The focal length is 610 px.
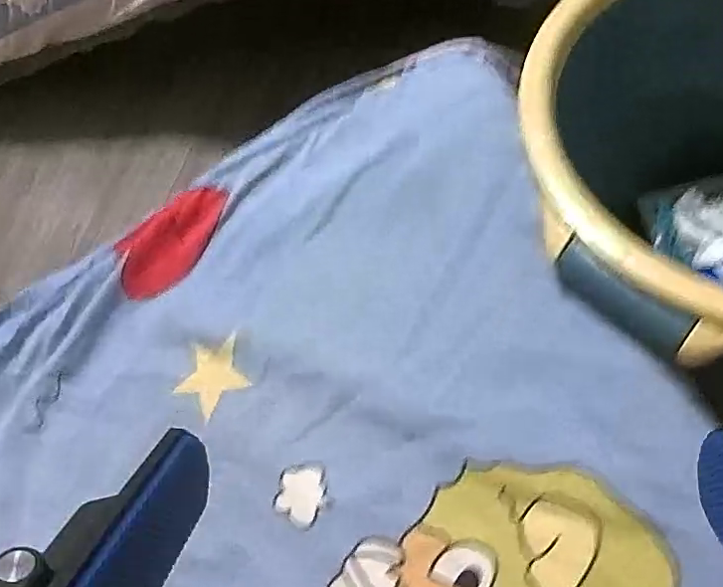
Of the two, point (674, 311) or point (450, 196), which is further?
point (450, 196)

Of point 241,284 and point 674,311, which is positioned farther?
point 241,284

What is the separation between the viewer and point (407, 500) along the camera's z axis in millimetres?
257

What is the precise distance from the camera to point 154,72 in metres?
0.951

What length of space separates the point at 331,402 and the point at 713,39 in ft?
1.071

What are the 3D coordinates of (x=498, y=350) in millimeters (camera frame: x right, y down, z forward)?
(60, 26, 265)

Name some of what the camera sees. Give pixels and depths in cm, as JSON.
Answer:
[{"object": "cushion", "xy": [362, 295], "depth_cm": 30.9}]

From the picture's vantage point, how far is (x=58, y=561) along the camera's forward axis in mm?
74

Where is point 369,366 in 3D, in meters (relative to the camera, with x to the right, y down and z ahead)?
(0.003, 0.035, 0.291)

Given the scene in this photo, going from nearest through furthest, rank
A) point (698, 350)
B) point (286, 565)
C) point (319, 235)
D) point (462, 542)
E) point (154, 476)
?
1. point (154, 476)
2. point (698, 350)
3. point (462, 542)
4. point (286, 565)
5. point (319, 235)

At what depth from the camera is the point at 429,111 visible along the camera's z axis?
0.337m

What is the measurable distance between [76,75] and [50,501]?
1016 millimetres

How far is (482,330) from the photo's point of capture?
0.273 meters

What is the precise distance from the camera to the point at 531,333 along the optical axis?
261 mm

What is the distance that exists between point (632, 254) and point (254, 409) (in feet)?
0.652

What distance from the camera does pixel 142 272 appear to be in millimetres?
376

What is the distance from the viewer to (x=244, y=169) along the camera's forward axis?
37.4 centimetres

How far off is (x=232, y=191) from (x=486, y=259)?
169 mm
